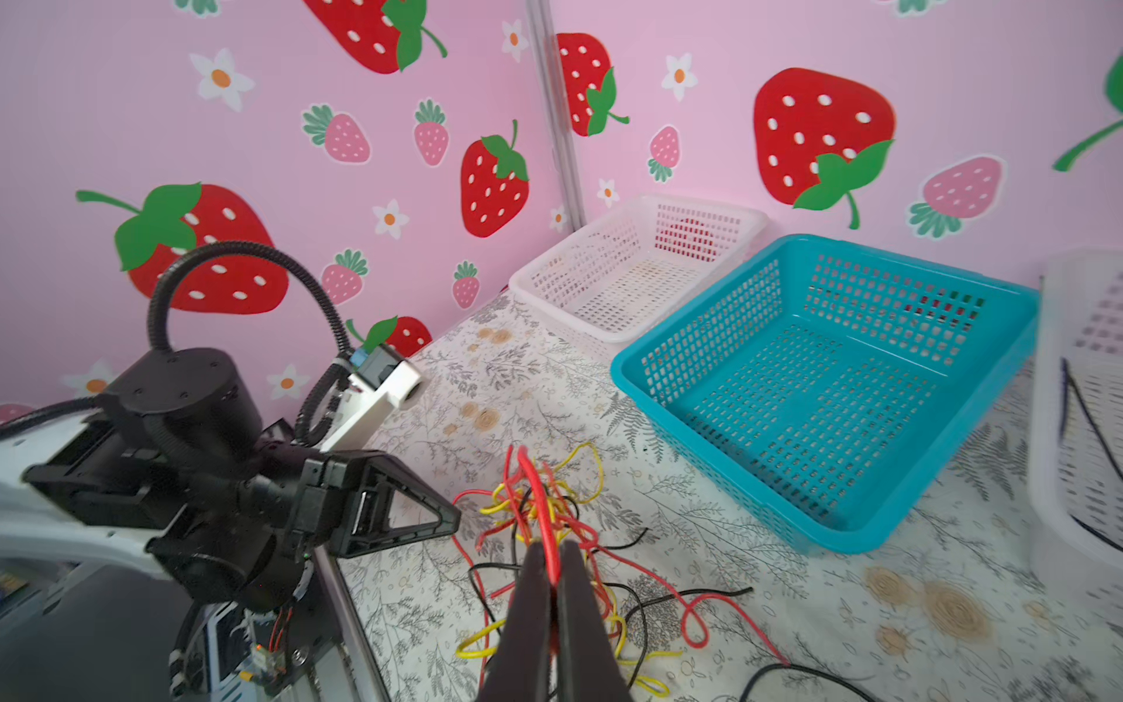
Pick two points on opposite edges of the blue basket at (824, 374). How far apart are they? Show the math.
Physical size ≈ 27.1 cm
Edge pixels: (731, 273), (954, 451)
Size in the image = √((954 - 731)² + (451 - 273)²) = 285 px
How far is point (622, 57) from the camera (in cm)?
68.0
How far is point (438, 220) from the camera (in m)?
0.749
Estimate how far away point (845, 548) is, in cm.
25.9
